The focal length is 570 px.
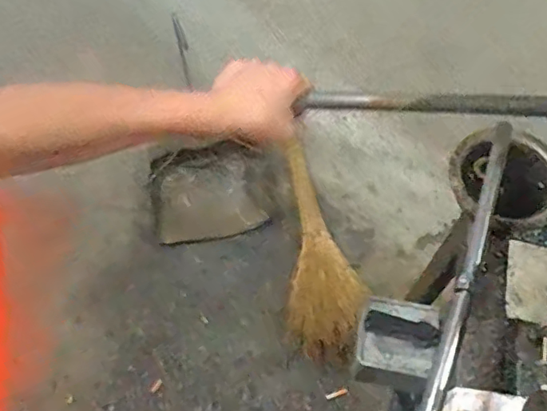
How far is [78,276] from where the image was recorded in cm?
144.1

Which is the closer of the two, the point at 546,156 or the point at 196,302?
the point at 546,156

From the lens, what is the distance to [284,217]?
1549 mm

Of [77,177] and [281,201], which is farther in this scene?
[281,201]

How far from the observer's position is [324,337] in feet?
4.453

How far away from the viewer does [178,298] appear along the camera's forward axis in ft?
4.643

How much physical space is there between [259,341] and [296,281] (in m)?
0.172

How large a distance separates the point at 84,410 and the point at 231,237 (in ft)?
1.783

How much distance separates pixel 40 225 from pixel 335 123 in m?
0.858

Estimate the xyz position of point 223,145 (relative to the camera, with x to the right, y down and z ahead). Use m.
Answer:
(-0.139, -0.169, 1.596)

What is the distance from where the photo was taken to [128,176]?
1457 millimetres

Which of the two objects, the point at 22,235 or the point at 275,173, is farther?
the point at 275,173

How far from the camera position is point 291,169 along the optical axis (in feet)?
5.236

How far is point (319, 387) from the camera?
132.5 centimetres

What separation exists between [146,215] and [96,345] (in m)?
0.346

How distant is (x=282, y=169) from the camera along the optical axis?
1.602 metres

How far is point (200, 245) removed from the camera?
59.26 inches

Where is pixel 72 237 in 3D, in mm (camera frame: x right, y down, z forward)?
(-515, 81, 1455)

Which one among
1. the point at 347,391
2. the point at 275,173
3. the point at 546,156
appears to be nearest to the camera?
the point at 546,156

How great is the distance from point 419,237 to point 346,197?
9.01 inches

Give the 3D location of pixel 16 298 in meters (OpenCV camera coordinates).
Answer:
(-0.629, 0.228, 1.393)

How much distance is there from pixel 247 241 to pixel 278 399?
40.5cm

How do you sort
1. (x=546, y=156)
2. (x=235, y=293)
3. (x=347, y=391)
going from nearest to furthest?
(x=546, y=156) < (x=347, y=391) < (x=235, y=293)
